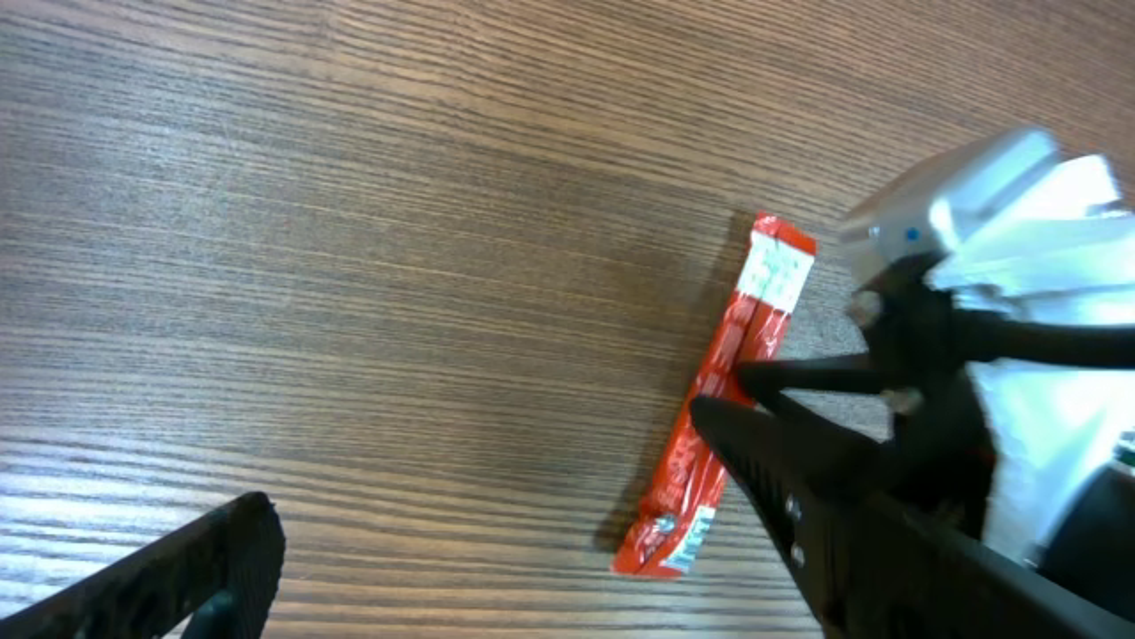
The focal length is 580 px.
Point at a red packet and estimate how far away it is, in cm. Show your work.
Location: (657, 556)
Edges: (647, 576), (793, 227)
Size in pixels = √((793 - 647)² + (576 - 227)²) = 378 px
Physical size ≈ 15.1 cm
Depth = focal length · physical size / size in pixels = 580 · 15.1 / 378 = 23.2 cm
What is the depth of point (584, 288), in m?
0.21
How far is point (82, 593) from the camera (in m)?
0.06
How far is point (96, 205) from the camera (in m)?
0.17
